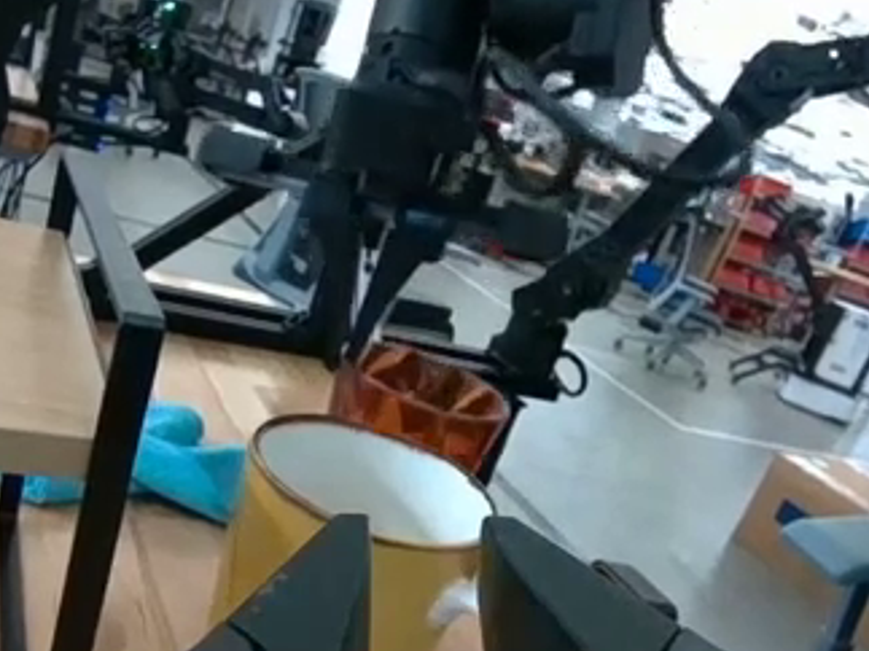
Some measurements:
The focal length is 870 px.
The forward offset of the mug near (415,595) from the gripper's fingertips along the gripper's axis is 15.7 cm.
